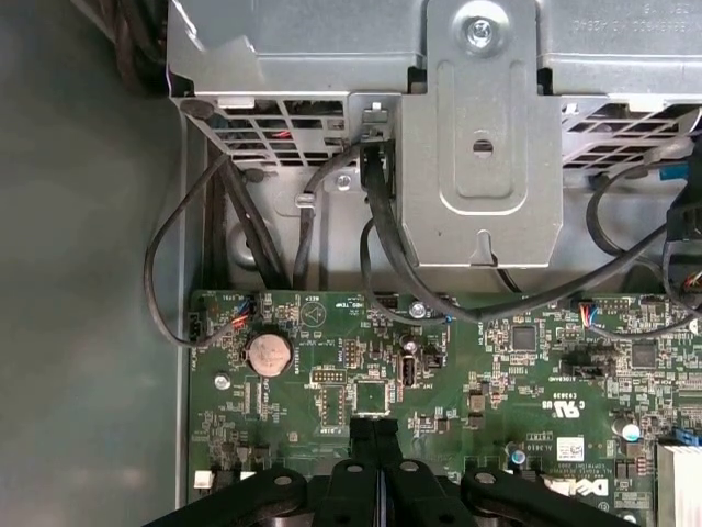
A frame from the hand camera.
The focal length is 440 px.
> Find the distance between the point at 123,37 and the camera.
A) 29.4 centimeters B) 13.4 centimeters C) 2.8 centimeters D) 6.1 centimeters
B
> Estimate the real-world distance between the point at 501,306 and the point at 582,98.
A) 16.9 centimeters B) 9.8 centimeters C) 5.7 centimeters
B
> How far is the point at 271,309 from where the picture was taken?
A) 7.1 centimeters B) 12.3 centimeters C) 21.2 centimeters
C
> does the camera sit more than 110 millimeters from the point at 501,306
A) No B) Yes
B
